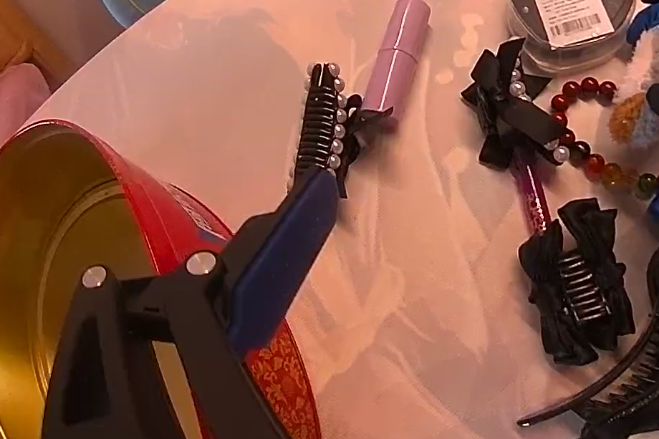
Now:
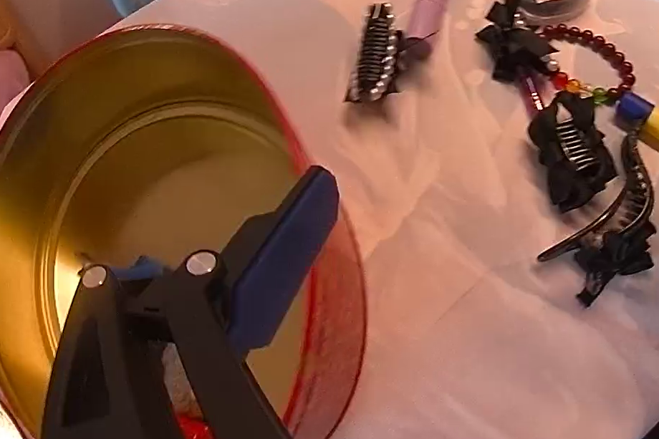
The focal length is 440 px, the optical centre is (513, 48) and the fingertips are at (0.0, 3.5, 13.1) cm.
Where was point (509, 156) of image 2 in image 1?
[496, 279]
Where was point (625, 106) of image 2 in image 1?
out of view
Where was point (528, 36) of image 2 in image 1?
[526, 110]
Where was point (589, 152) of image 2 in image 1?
[600, 296]
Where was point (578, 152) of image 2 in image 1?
[585, 296]
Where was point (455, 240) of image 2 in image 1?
[420, 385]
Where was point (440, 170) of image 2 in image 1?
[405, 295]
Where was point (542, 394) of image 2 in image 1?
out of view
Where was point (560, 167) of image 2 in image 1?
[557, 320]
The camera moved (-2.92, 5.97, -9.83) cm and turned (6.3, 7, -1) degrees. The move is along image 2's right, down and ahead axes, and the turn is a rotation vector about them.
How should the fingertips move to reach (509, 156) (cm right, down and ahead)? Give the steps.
In image 1: (496, 279)
Lens distortion: too large to triangulate
Depth by eye ≈ 26.5 cm
Right of the camera = (x − centre x) × depth / focal length = (509 − 513) × 26.5 / 440 = -0.2 cm
Down from the camera = (y − centre y) × depth / focal length = (156 − 48) × 26.5 / 440 = 6.5 cm
Offset = (right, down, depth) − fingertips = (-0.2, 6.5, 26.5) − (0.0, 3.5, 13.1) = (-0.2, 3.0, 13.4) cm
Between the fingers? no
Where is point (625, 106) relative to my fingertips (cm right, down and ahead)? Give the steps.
In image 1: out of view, so can't triangulate
Depth by eye ≈ 28.1 cm
Right of the camera ≈ 7.4 cm
Down from the camera ≈ 3.8 cm
Offset = (right, down, depth) − fingertips = (7.4, 3.8, 28.1) − (0.0, 3.5, 13.1) = (7.4, 0.3, 15.0) cm
Between the fingers? no
